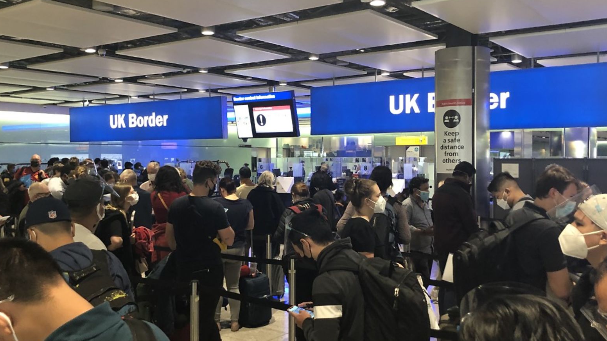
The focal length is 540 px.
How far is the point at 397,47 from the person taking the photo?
313 inches

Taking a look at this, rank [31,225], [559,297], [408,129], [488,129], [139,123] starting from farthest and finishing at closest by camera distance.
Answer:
1. [139,123]
2. [408,129]
3. [488,129]
4. [559,297]
5. [31,225]

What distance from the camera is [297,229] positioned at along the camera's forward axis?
2823 mm

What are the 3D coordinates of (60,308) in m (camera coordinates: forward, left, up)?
(1.34, 0.61, -0.35)

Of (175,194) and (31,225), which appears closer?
(31,225)

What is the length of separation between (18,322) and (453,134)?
5.98 m

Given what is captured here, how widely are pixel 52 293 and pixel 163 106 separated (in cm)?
985

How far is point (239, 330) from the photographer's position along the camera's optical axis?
5698 millimetres

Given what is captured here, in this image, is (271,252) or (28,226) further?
(271,252)

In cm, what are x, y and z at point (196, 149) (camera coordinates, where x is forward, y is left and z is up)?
(2123, 418, 81)

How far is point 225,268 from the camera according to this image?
5750 mm

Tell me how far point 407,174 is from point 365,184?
19.3 ft

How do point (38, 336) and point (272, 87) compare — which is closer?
point (38, 336)

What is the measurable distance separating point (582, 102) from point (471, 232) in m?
2.96

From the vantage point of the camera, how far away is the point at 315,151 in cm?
1385

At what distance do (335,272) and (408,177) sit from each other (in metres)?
7.39

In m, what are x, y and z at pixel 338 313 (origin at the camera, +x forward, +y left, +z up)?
(2.44, -0.16, -0.65)

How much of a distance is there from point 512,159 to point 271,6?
4.05 metres

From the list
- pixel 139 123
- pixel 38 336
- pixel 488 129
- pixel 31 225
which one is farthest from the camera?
pixel 139 123

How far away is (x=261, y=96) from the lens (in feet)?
31.8

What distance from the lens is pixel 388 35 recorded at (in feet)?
22.3

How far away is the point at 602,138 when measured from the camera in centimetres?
1395

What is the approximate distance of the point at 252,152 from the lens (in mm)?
22863
